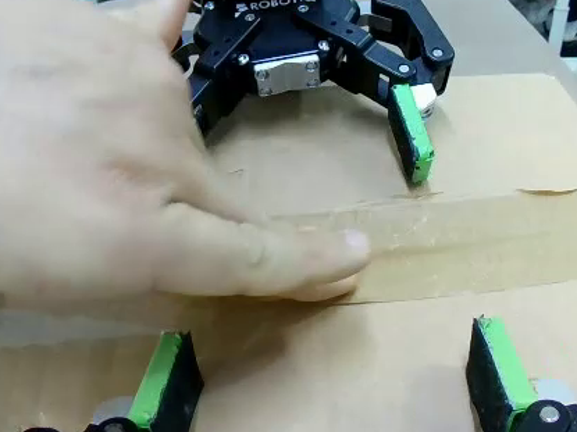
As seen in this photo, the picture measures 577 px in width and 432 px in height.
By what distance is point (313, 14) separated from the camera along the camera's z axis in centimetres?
22.4

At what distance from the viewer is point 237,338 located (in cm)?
16.8

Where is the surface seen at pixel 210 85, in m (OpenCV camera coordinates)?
(-0.035, -0.058, 0.217)

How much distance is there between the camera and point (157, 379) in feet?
0.386

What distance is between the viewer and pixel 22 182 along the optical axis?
9.2 cm

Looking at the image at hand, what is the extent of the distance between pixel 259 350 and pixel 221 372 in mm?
15

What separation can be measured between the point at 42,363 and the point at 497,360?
0.494 ft

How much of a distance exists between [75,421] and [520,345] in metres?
0.150

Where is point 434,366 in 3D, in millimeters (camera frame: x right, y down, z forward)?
(47, 49, 154)

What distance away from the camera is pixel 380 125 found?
242 mm

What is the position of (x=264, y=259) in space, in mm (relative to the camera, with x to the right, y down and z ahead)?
(-6, 11, 129)

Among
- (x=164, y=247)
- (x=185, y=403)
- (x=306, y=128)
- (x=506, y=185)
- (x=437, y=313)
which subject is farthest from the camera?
(x=306, y=128)

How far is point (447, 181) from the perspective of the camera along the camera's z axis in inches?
8.31

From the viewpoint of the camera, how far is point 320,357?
6.32 inches

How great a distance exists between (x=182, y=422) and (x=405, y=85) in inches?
6.41

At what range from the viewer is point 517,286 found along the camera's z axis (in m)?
0.170

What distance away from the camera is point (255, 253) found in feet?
0.418

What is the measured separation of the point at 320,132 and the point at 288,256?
0.121 metres

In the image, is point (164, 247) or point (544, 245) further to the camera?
point (544, 245)

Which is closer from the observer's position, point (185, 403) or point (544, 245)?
point (185, 403)

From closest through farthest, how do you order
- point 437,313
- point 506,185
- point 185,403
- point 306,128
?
point 185,403, point 437,313, point 506,185, point 306,128

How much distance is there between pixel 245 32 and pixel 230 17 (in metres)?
0.017

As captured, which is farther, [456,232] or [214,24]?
[214,24]
